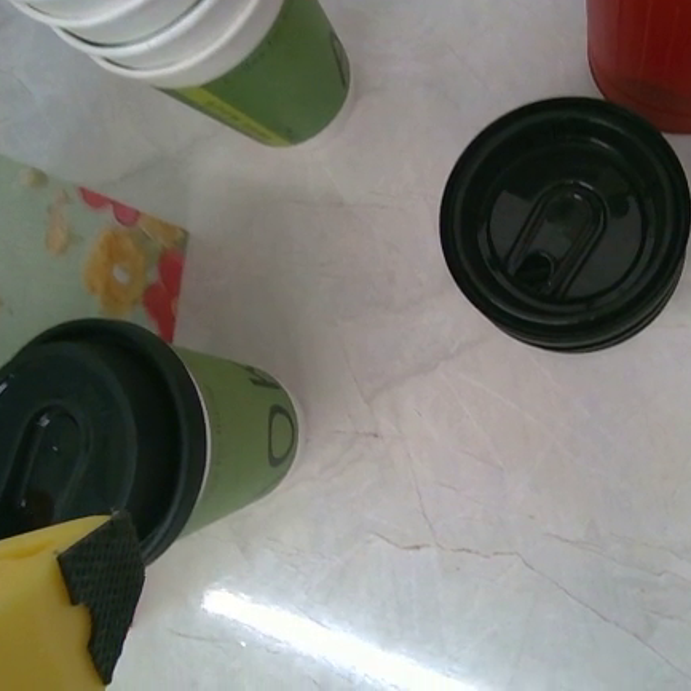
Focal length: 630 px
Is there more horizontal room between the black lids at (565, 219) and the right edge of the photo than between it and the left edge?
=> no
If someone who confuses left with right were asked to point at the object on the right here, which would they point at, the coffee at (112, 436) or the black lids at (565, 219)?
=> the coffee
After turning the picture upside down, would the black lids at (565, 219) end up nearer the bottom edge than the coffee at (112, 436)?
=> yes
